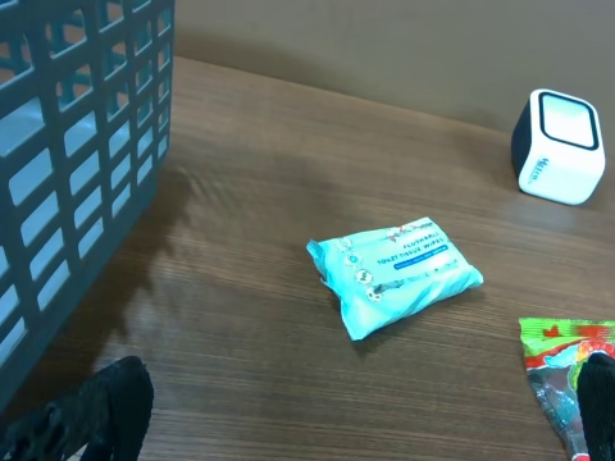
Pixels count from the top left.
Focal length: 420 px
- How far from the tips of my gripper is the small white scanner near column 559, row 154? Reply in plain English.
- About 0.435 m from the small white scanner near column 559, row 154.
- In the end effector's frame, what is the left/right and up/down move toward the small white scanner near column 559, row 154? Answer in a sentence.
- To line the gripper up with the small white scanner near column 559, row 154 in its own frame, it should move 0.211 m to the right and 0.052 m down.
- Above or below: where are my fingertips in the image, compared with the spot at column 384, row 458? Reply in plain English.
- The fingertips appear above the spot at column 384, row 458 in the image.
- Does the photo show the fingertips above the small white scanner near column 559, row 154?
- No.
